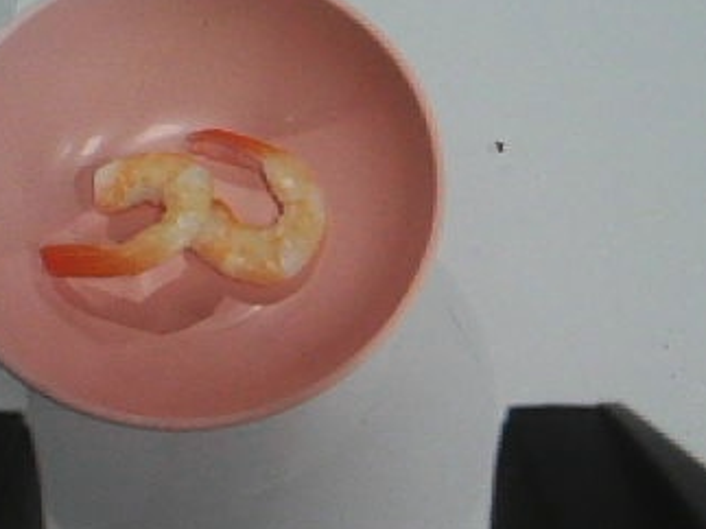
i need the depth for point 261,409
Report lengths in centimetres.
Close to 25.6cm.
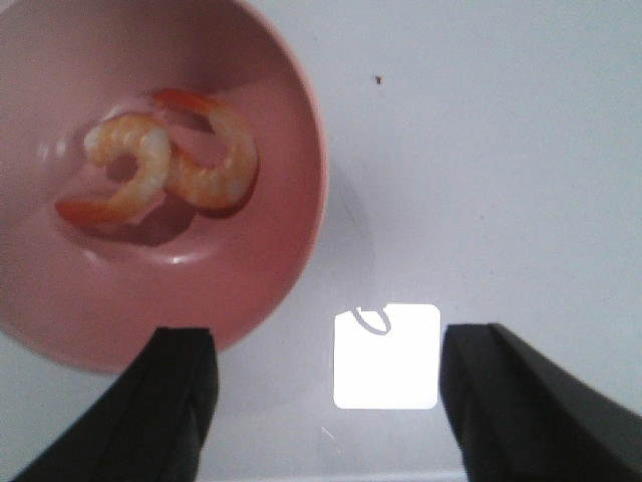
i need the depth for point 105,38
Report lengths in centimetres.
Close to 18.9cm.
